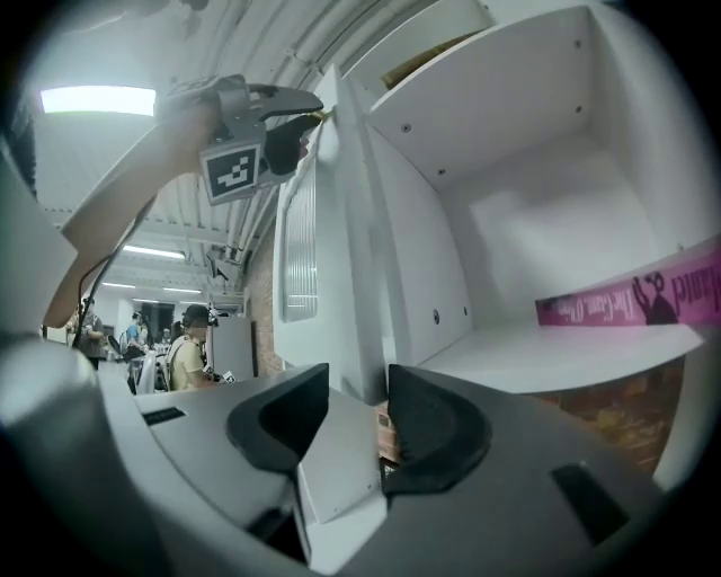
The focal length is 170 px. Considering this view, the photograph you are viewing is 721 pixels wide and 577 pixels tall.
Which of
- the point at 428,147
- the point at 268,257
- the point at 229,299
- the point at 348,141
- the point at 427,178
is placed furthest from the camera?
the point at 229,299

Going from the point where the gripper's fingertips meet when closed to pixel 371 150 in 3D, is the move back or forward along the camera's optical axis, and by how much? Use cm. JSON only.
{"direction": "forward", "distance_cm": 5.9}

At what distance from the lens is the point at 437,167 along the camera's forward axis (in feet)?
0.906

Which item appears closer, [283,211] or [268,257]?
[283,211]

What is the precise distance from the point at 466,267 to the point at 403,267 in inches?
9.13

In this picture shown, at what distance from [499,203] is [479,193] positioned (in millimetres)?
47

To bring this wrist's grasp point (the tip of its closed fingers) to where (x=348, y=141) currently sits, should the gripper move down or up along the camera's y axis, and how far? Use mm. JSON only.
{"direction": "up", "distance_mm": 207}

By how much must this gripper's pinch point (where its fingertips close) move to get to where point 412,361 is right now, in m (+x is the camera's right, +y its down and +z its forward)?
(0.047, 0.005, 0.009)

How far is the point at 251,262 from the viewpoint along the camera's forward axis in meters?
2.613

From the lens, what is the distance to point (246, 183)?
0.136 meters

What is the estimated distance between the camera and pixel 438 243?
230 mm

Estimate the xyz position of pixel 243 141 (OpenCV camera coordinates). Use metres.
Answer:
(-0.092, -0.114, 0.098)

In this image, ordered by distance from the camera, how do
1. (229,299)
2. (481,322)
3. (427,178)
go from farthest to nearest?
(229,299)
(427,178)
(481,322)

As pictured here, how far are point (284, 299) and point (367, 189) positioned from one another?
0.762 ft

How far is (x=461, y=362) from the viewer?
108 millimetres

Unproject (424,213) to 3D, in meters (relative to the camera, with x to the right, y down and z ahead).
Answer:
(0.093, -0.098, 0.221)

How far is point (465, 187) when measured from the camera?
0.296 meters

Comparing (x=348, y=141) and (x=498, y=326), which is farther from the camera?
(x=498, y=326)

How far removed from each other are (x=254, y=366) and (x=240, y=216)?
189.0cm

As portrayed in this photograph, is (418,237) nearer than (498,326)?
Yes

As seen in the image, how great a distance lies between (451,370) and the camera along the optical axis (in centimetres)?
10.8

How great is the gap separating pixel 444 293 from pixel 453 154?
10.35 inches

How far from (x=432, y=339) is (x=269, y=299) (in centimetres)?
167.0

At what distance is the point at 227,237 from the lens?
2.381 meters

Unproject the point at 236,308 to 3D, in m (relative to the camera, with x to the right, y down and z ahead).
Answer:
(-2.339, 0.487, 2.840)

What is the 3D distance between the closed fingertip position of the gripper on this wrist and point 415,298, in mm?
77

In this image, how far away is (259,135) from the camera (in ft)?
0.346
